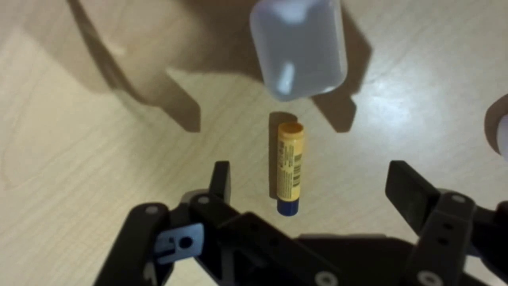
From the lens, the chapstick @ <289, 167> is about 19 cm away.
